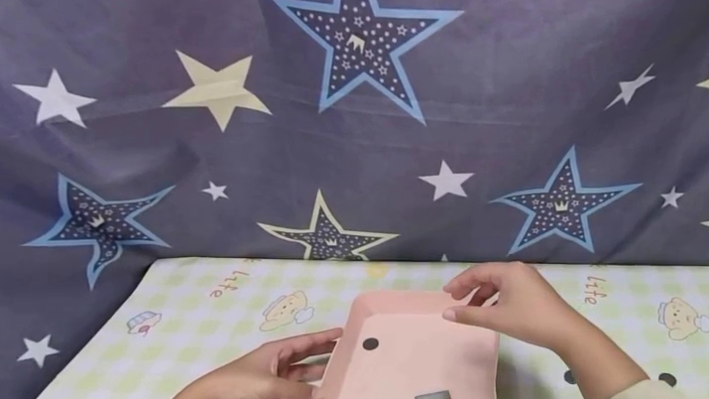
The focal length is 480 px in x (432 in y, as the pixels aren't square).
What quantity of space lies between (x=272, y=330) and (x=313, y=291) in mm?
82

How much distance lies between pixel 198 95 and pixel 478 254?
0.413m

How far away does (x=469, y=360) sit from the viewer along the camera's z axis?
526mm

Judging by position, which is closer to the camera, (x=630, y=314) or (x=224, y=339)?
(x=630, y=314)

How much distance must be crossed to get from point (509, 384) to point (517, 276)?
7.37 inches

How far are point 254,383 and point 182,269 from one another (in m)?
0.378

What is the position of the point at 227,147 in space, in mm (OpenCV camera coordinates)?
(-152, -69, 679)

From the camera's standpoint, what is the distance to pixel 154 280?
0.779m

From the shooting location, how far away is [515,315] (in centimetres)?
37.4

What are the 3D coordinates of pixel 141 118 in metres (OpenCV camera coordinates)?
(-0.231, -0.097, 0.636)

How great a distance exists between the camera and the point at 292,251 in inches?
29.94

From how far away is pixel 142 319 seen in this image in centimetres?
70.7

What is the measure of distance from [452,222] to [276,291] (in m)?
0.270

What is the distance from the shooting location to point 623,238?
0.595 meters

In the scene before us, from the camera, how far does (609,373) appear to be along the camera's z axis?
0.315 metres

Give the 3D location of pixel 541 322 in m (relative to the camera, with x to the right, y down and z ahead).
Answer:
(0.148, 0.109, 0.358)

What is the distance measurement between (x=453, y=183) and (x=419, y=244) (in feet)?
0.454

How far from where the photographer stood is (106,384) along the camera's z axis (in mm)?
612

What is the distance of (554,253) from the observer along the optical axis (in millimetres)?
646
